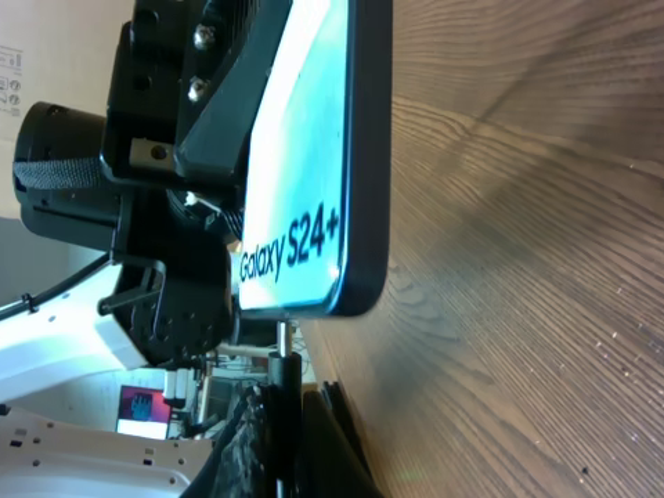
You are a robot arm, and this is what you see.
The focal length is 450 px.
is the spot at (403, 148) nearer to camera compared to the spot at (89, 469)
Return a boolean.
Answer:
False
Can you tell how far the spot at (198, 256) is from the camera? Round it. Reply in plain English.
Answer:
It's 0.26m away.
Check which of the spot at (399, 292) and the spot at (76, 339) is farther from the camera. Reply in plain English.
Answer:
The spot at (399, 292), I'd say.
